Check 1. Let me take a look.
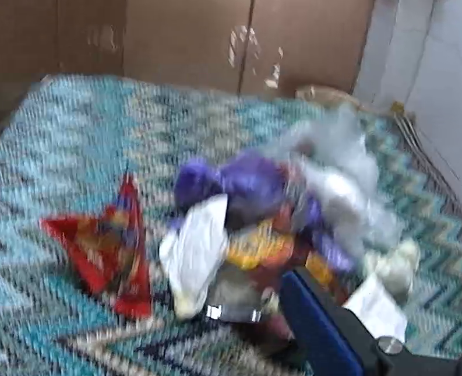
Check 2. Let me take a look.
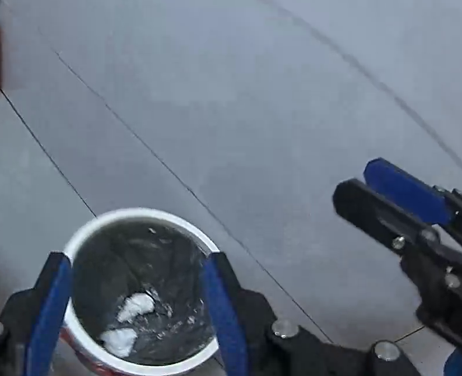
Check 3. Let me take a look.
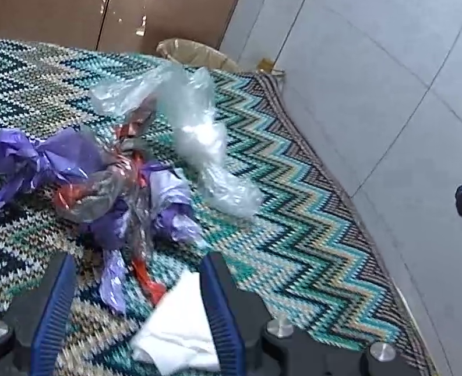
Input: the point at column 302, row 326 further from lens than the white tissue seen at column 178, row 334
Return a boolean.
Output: True
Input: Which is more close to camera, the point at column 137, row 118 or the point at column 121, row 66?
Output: The point at column 137, row 118
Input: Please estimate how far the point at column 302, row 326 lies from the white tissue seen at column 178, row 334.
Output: 11.6 cm
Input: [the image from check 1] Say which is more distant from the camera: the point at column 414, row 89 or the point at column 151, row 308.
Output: The point at column 414, row 89
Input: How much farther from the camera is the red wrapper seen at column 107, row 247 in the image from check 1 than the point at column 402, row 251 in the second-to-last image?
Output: 9.0 cm
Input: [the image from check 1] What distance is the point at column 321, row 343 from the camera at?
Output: 9.2 cm
